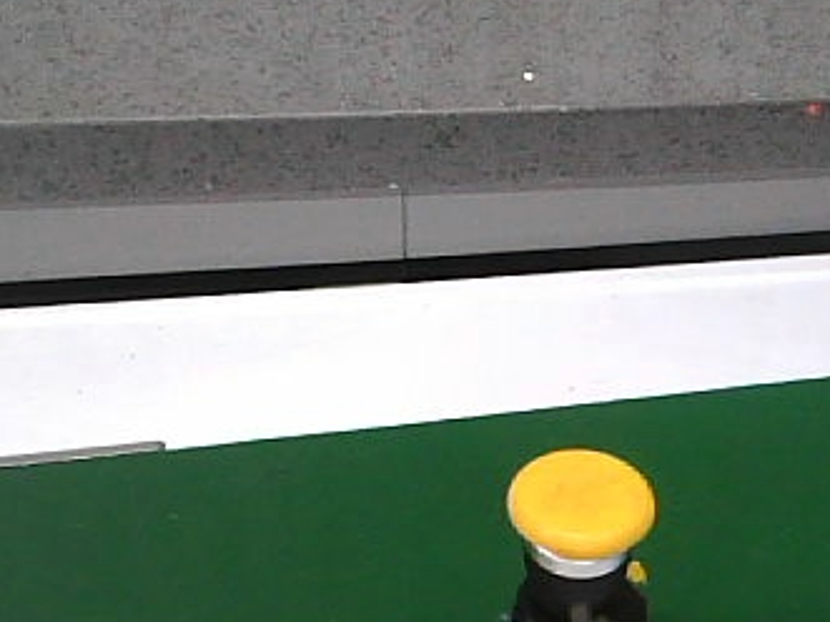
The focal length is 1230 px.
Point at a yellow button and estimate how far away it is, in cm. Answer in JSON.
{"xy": [577, 502], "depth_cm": 29.5}
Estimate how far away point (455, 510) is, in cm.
41.2
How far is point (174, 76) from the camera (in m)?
0.56
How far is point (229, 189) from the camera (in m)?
0.57
